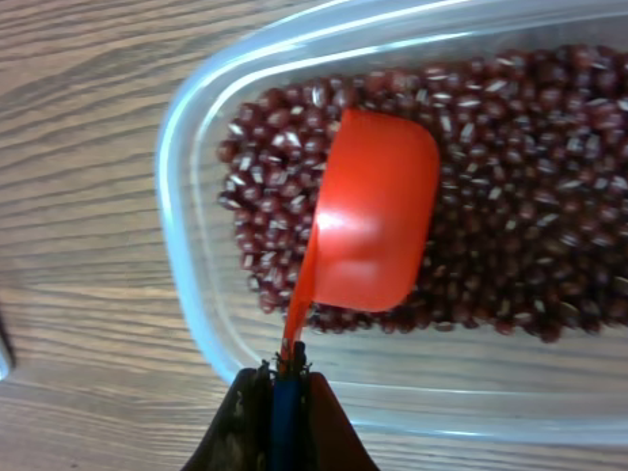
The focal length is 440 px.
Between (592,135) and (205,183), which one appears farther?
(205,183)

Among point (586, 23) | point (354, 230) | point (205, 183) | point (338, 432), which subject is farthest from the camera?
point (205, 183)

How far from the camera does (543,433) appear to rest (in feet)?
0.667

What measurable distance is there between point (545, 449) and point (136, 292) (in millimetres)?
216

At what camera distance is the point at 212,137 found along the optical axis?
0.622ft

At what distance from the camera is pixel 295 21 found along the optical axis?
17.2cm

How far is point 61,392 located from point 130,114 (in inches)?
7.46

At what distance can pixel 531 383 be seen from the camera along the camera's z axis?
197mm

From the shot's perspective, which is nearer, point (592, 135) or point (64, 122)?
point (592, 135)

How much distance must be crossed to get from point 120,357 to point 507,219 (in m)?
0.219

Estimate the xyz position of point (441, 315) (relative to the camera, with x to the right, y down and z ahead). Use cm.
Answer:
(4.6, 2.9, 16.1)

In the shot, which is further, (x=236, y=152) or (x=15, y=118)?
(x=15, y=118)

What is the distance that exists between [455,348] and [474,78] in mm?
119

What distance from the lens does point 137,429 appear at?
0.877 ft

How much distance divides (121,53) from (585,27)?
0.185 m

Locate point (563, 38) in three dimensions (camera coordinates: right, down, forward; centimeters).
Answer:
(8.6, -6.8, 15.5)

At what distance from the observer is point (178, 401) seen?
0.252 metres

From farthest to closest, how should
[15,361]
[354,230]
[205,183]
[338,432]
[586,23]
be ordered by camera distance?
[15,361] > [205,183] > [586,23] > [354,230] > [338,432]

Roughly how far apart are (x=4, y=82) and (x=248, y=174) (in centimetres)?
15.5

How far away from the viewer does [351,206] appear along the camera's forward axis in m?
0.122

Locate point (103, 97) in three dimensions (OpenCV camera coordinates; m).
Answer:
(-0.100, -0.066, 0.203)

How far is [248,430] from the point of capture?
0.065 m

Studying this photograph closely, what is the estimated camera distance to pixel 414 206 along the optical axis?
12.7 centimetres
